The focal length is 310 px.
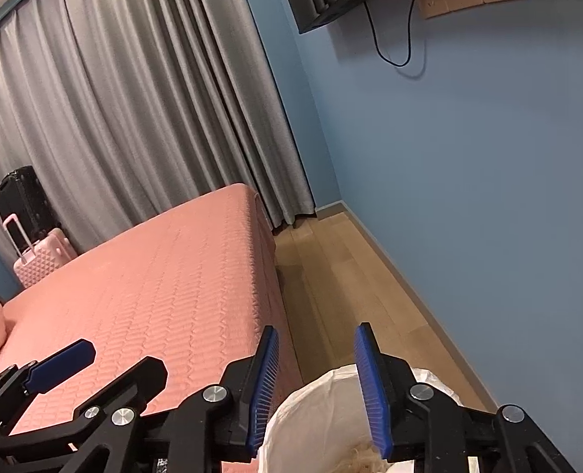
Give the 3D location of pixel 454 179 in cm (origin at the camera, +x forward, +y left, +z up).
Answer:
(57.3, -33.5, 12.5)

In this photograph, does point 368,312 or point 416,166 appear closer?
point 416,166

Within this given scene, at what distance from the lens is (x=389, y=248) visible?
3.998 ft

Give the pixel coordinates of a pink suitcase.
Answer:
(40, 256)

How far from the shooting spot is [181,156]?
1548 mm

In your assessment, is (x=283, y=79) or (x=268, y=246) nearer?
(x=268, y=246)

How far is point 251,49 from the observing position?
139.8cm

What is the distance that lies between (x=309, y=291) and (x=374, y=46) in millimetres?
998

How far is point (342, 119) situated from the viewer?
1189 millimetres

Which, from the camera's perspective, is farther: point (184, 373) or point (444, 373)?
point (444, 373)

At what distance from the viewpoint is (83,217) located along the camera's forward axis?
164.2 centimetres

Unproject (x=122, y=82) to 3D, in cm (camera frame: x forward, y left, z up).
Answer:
(133.6, 92.2, 84.5)

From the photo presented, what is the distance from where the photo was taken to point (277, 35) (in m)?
1.361

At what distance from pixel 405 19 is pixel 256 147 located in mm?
1226

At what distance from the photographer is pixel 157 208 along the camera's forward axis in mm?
1713

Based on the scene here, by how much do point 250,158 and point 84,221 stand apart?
3.744ft

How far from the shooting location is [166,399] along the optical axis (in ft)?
1.388

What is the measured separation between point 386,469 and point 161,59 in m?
1.798
